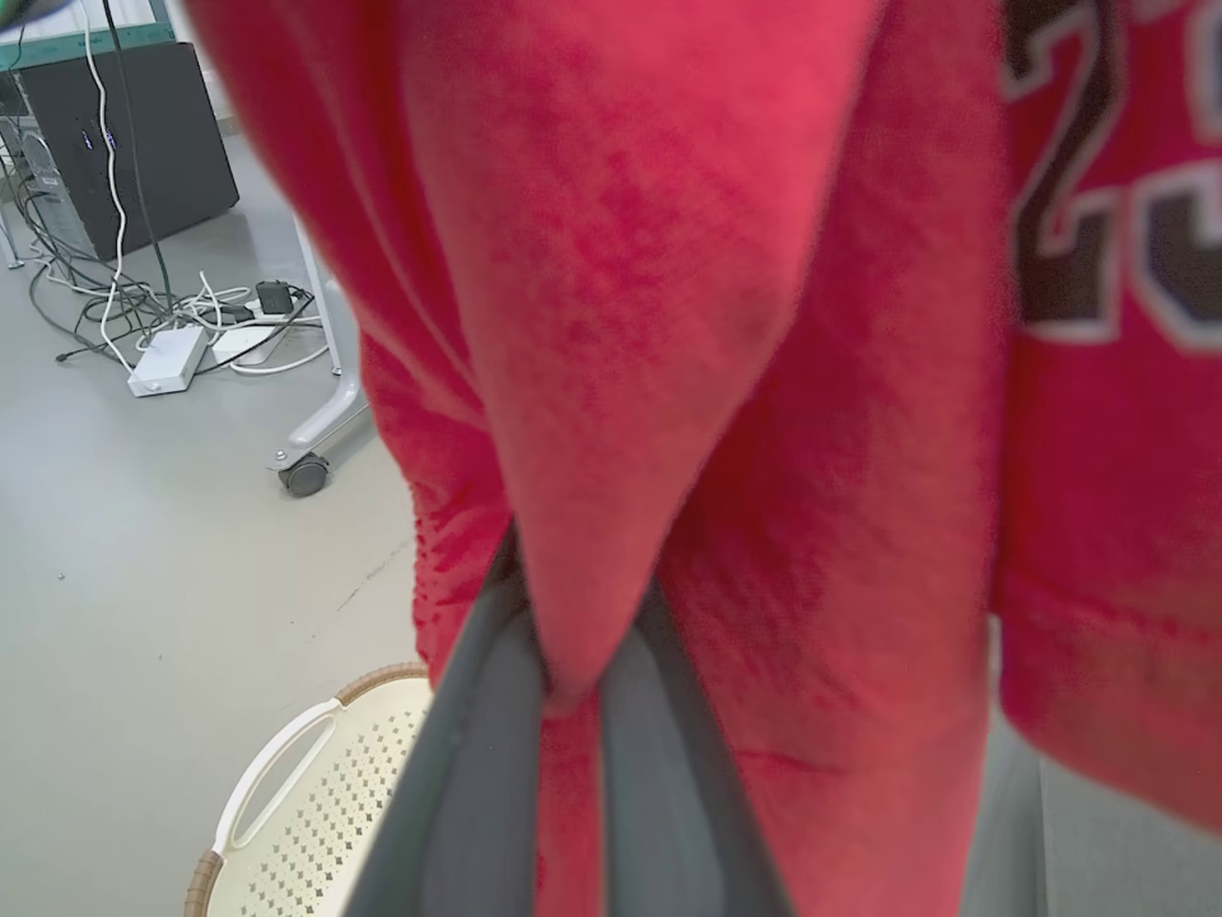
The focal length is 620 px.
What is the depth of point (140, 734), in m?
0.607
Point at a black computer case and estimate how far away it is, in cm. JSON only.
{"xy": [40, 97], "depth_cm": 127.4}
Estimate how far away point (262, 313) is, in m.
1.294
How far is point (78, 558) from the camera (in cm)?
79.7
